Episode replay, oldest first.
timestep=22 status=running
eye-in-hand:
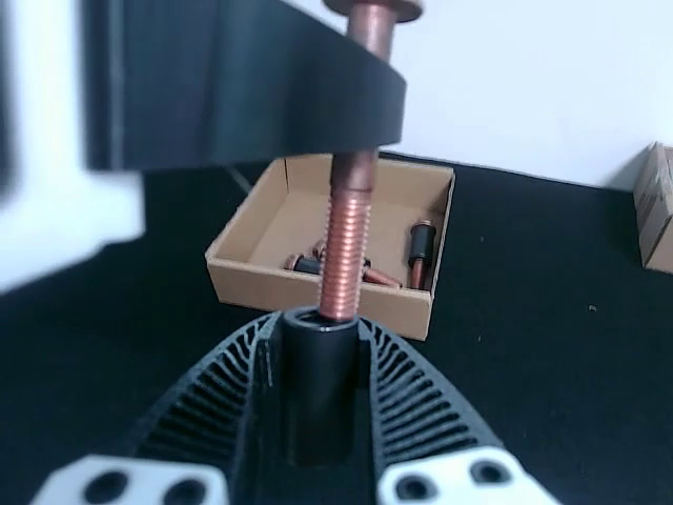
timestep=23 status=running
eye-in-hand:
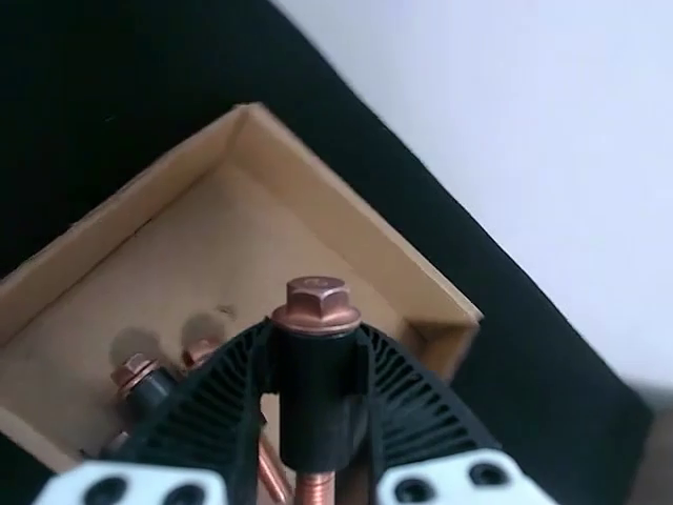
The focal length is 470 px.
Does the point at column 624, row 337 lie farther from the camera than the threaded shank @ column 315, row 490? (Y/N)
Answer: Y
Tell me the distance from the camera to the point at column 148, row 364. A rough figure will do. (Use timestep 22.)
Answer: around 31 cm
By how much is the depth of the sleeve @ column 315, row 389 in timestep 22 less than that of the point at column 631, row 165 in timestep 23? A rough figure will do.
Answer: 14 cm
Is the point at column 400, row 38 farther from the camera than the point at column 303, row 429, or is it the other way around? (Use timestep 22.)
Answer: the point at column 400, row 38
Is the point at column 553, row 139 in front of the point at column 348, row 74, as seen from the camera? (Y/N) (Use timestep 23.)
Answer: Y
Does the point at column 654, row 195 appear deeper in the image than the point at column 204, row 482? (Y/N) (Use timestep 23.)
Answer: Y
